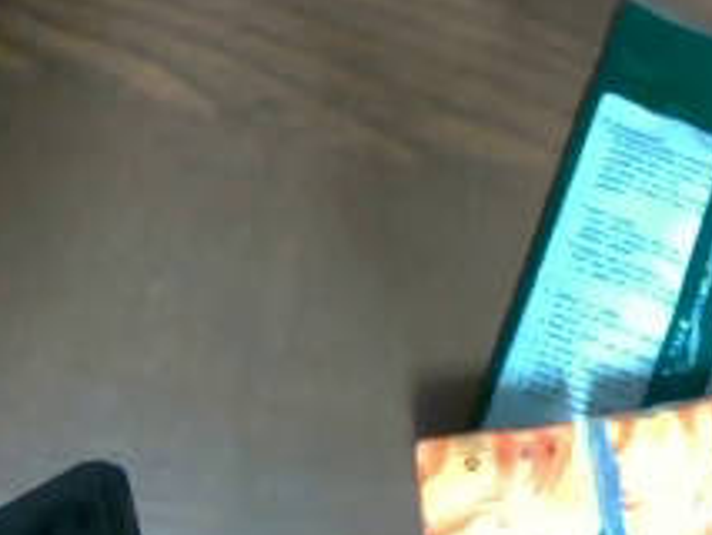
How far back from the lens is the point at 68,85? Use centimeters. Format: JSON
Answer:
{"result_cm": 40}
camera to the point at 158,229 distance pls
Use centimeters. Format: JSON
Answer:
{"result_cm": 39}
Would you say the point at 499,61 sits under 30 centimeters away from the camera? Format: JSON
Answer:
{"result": false}
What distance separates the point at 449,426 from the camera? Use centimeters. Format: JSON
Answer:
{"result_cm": 39}
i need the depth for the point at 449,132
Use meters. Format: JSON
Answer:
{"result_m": 0.40}
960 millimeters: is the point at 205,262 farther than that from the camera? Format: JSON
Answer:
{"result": false}
